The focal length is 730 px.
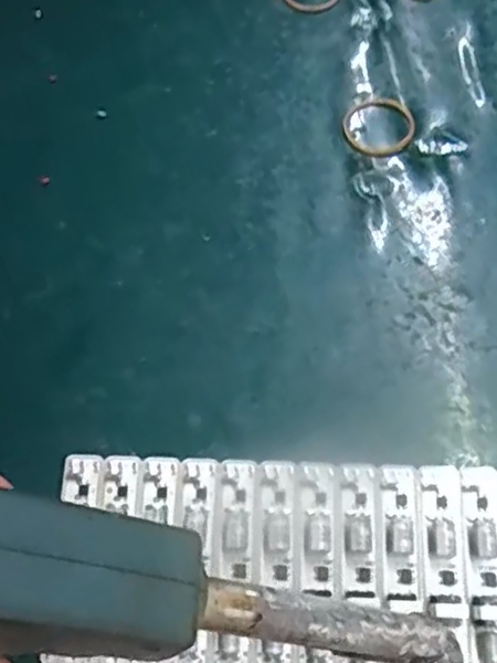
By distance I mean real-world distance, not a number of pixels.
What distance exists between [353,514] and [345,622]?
0.079 meters

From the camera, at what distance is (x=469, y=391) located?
0.932 ft

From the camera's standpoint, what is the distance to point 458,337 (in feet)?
0.960

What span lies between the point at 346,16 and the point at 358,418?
0.648 feet

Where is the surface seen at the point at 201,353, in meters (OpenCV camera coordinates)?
(-0.019, 0.009, 0.294)

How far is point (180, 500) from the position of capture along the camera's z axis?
10.75 inches

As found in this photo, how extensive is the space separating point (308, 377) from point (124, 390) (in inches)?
2.94

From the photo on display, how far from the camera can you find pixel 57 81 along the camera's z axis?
0.351 meters

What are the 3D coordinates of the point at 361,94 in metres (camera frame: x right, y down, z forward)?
(0.052, -0.108, 0.336)

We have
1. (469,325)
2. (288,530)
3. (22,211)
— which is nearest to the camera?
(288,530)

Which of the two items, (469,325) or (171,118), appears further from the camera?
(171,118)

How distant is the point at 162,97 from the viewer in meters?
0.339

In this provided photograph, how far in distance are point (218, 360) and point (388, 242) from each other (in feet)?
0.288

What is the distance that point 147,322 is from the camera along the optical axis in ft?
0.991

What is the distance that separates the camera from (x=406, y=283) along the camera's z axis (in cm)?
30.1

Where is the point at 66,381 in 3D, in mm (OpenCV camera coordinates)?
(-74, 21, 297)

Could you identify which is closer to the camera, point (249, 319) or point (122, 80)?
point (249, 319)

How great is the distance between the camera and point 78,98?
0.346 metres

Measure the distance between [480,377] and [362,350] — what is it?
1.88 inches

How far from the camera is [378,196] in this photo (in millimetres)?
317

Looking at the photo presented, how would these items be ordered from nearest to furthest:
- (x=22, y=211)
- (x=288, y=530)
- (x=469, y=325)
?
(x=288, y=530) < (x=469, y=325) < (x=22, y=211)

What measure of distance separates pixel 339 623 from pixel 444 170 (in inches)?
8.17

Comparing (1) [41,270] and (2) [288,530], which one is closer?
(2) [288,530]
